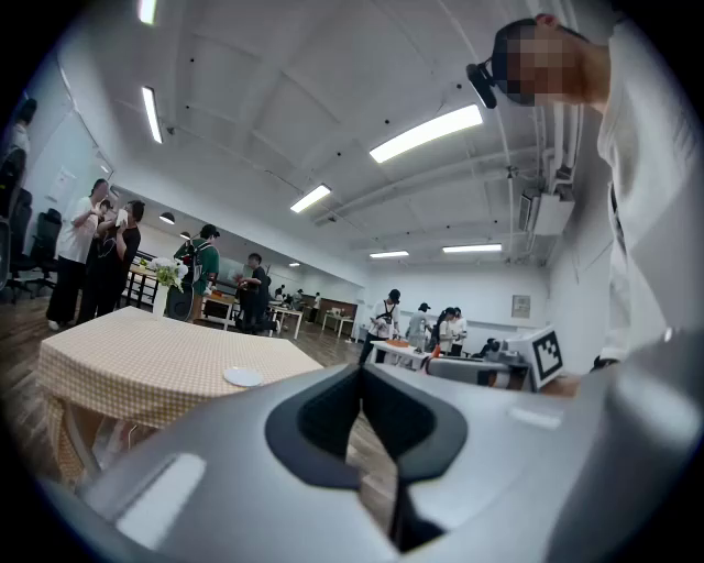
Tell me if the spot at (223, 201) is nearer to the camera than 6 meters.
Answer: Yes
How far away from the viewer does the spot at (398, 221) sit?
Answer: Approx. 3.83 meters
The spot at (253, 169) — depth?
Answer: Approx. 2.97 meters
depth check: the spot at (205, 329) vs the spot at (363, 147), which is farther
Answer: The spot at (363, 147)
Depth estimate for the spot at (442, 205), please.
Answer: Approx. 2.93 meters
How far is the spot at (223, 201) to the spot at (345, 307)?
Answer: Approx. 4.78 meters
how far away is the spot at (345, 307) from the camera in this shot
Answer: Approx. 5.84 meters
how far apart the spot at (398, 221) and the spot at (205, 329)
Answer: Approx. 4.01 meters
